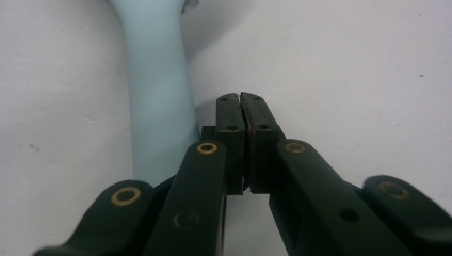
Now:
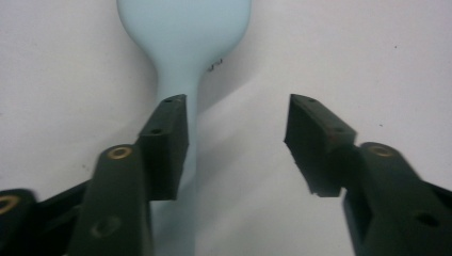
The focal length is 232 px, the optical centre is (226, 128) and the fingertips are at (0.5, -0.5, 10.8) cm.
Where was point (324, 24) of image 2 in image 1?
out of view
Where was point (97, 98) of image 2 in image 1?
[41, 58]
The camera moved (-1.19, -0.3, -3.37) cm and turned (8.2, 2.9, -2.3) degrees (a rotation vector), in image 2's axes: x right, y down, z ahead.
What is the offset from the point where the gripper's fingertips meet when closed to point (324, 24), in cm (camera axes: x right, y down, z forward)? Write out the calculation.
Same point in image 1: out of view, so can't triangulate
Depth ≈ 17.4 cm
Right of the camera = (x - centre x) * depth / focal length = (324 - 226) * 17.4 / 232 = 7.3 cm
Down from the camera = (y - centre y) * depth / focal length = (24 - 128) * 17.4 / 232 = -7.8 cm
Offset = (right, down, depth) - fingertips = (7.3, -7.8, 17.4) - (0.5, -0.5, 10.8) = (6.8, -7.3, 6.6) cm
If I closed now, would that point be between the fingertips? no
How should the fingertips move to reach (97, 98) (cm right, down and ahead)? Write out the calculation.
Same point in image 1: (41, 58)
Lens distortion: small
With the camera's turn undone = (41, 58) rotated by (-8.2, -2.9, 2.3) degrees = (30, 83)
Parallax in x = 30 - 97 = -67 px
Pixels from centre = 30 - 226 = -196 px
Depth = (focal length * move right - pixels from centre * move ahead) / parallax = (232 * (-1.19) - (-196) * (-3.37)) / (-67) = (-276.08 - 660.52) / (-67) = -936.6 / (-67) = 14.0 cm
Right of the camera = (x - centre x) * depth / focal length = (97 - 226) * 14.0 / 232 = -7.8 cm
Down from the camera = (y - centre y) * depth / focal length = (98 - 128) * 14.0 / 232 = -1.8 cm
Offset = (right, down, depth) - fingertips = (-7.8, -1.8, 14.0) - (0.5, -0.5, 10.8) = (-8.3, -1.3, 3.2) cm
If I closed now, would that point be between the fingertips? no
